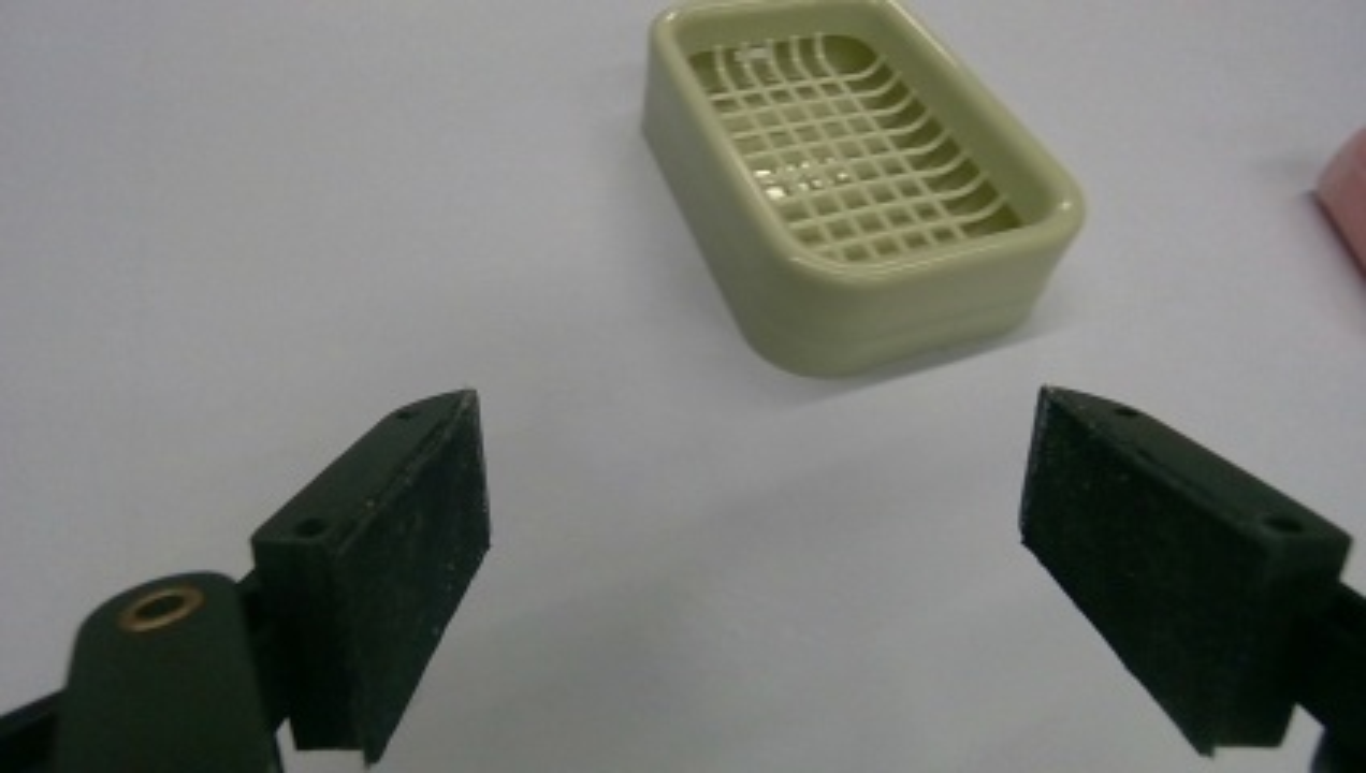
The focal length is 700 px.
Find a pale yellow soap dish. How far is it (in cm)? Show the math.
Pixel: (881, 201)
Edges: (697, 239), (988, 94)
Size in pixels = √((988 − 697)² + (239 − 94)²) = 325 px
Real size ≈ 9.1 cm
Distance = focal length × real size ÷ size in pixels = 700 × 9.1 ÷ 325 = 19.6 cm
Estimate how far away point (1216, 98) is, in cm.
26.0
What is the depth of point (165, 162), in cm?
20.4
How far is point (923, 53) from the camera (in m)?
0.209
